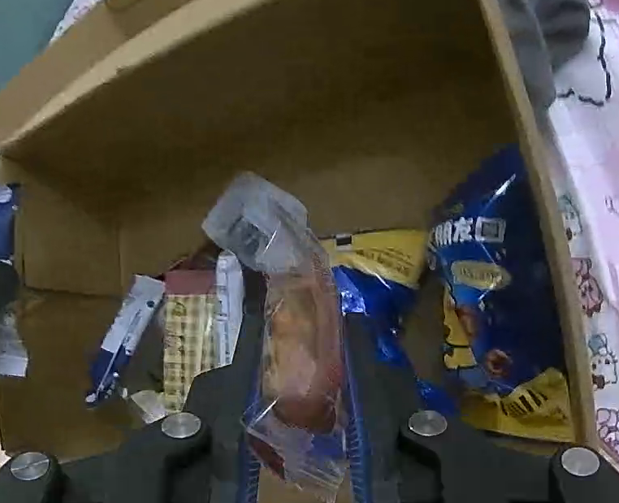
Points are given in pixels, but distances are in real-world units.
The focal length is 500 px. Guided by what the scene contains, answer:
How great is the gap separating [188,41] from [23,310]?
0.19 metres

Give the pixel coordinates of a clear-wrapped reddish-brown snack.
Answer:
(296, 353)

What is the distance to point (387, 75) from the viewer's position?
0.23 metres

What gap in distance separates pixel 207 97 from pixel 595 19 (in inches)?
8.79

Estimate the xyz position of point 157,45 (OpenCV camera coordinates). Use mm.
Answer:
(-66, -89, 197)

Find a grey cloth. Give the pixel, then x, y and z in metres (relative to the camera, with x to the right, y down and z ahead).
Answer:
[544, 3], at (0.128, -0.130, 0.224)

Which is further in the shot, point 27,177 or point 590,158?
point 27,177

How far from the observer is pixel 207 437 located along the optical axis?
8.1cm

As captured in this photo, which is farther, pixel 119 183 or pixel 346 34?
pixel 119 183

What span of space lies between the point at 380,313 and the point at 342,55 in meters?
0.11

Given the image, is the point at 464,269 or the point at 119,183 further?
the point at 119,183

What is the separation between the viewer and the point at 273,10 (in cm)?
17.7

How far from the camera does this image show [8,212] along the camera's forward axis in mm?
202

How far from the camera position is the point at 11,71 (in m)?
0.56

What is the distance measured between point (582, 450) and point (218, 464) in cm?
6.1

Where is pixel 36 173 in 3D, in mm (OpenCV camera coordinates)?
(-173, -46, 282)

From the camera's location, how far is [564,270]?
0.388 ft

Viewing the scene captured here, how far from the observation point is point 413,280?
22.0 cm

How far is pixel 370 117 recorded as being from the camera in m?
0.26
